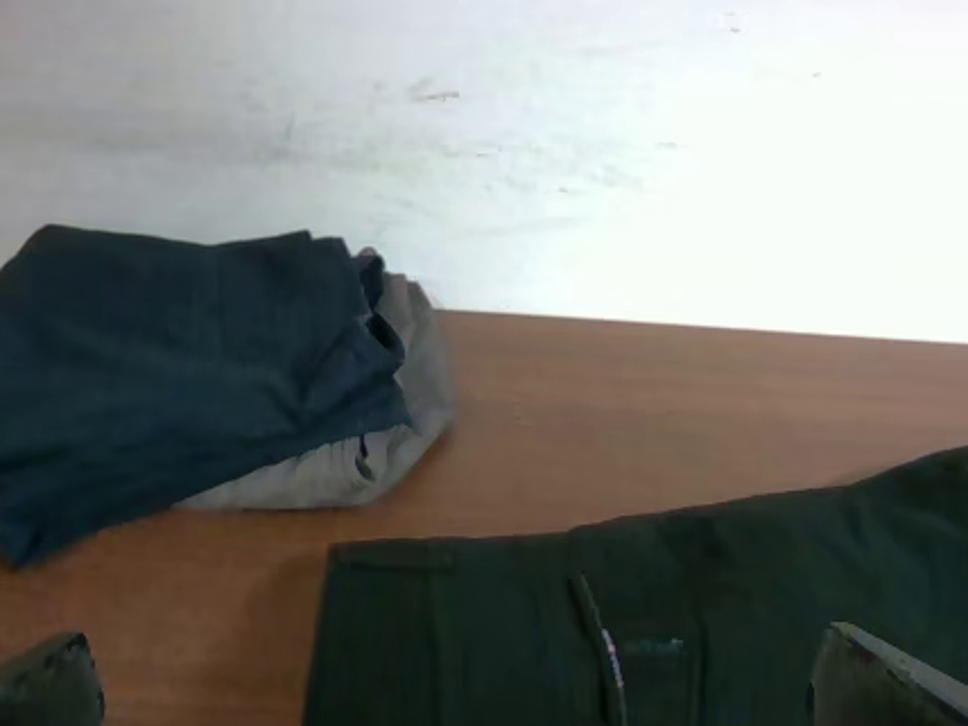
> Would the navy garment at (159, 363) mostly fit inside a crop of the image's right half?
No
> Moving the navy garment at (159, 363) the greatest distance sideways to touch a side border, which border, right or left, would it touch?
Right
